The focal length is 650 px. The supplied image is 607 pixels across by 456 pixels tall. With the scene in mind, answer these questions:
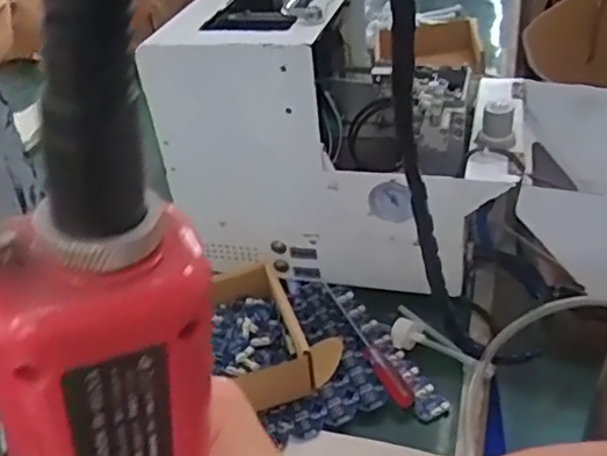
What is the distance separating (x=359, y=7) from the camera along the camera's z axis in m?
0.693

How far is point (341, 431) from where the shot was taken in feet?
1.799

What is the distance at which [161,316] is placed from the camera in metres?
0.110

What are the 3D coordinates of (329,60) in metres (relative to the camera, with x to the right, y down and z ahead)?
(0.025, -0.165, 0.644)

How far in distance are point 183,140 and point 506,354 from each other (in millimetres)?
350

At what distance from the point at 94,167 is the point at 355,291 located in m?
0.574

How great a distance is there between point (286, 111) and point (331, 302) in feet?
0.653

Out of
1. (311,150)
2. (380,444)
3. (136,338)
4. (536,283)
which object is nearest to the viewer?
(136,338)

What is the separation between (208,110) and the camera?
59.9 cm

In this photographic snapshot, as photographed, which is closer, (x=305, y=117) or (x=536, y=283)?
(x=305, y=117)

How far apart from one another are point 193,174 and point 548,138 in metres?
0.414

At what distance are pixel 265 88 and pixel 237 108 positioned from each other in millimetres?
37

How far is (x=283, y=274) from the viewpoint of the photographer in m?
0.699

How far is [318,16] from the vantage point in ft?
1.843

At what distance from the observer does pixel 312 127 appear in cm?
57.8

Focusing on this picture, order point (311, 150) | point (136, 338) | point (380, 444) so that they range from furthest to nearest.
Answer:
1. point (311, 150)
2. point (380, 444)
3. point (136, 338)

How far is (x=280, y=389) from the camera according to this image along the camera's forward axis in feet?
1.843

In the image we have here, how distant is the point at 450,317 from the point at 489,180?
0.473ft

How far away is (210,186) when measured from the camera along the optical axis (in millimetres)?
651

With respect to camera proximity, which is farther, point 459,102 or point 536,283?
point 536,283

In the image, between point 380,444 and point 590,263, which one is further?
point 590,263

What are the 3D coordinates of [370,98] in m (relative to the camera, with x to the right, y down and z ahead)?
(0.067, -0.130, 0.651)

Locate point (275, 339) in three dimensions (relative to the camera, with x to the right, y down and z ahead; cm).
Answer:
(-2.5, 10.1, 59.4)
